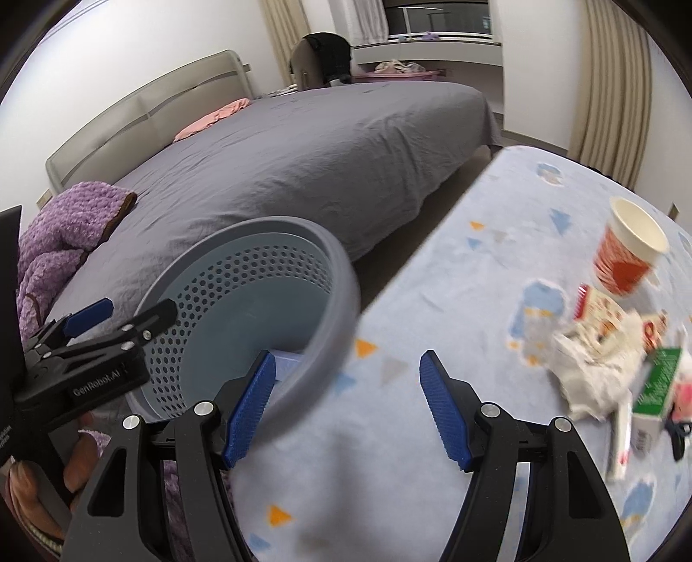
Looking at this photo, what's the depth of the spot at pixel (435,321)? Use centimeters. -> About 19.0 centimeters.
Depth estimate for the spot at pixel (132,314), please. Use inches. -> About 11.5 inches.
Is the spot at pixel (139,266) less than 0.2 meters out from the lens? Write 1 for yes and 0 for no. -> 0
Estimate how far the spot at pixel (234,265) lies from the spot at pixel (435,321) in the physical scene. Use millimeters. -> About 272 millimeters.
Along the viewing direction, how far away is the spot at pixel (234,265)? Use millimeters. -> About 339 millimeters.
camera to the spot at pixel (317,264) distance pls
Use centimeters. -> About 29.4 centimeters.
